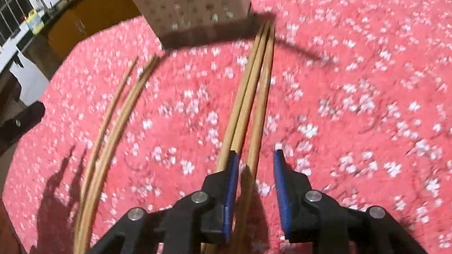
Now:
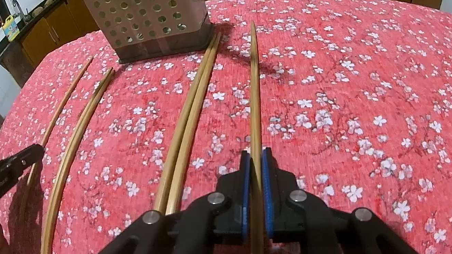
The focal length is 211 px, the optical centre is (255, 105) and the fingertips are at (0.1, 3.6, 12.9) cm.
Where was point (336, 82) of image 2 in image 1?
[376, 69]
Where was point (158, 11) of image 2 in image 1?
out of view
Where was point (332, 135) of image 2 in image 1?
[374, 117]
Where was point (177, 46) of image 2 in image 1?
[224, 33]
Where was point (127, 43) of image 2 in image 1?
[172, 29]
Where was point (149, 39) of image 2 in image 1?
[195, 26]
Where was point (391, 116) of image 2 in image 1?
[424, 102]
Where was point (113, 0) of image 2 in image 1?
out of view
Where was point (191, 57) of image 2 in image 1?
[239, 43]
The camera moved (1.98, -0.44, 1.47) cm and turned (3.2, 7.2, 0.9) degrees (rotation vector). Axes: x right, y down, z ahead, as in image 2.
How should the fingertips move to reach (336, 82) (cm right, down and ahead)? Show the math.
Match in image 1: (376, 69)
Lens distortion: too large to triangulate
Depth by eye ~ 16.8 cm
Right of the camera ~ 6.8 cm
Down from the camera ~ -2.0 cm
Offset = (right, down, depth) - fingertips = (6.8, -2.0, 16.8) - (0.1, 3.6, 12.9) = (6.7, -5.6, 3.9) cm
Between the fingers? no
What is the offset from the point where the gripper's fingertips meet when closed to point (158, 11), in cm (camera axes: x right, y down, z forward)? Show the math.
Match in image 1: out of view, so can't triangulate
Depth by eye ~ 18.3 cm
Right of the camera ~ -10.0 cm
Down from the camera ~ -9.6 cm
Offset = (right, down, depth) - fingertips = (-10.0, -9.6, 18.3) - (0.1, 3.6, 12.9) = (-10.1, -13.2, 5.4) cm
Between the fingers? no
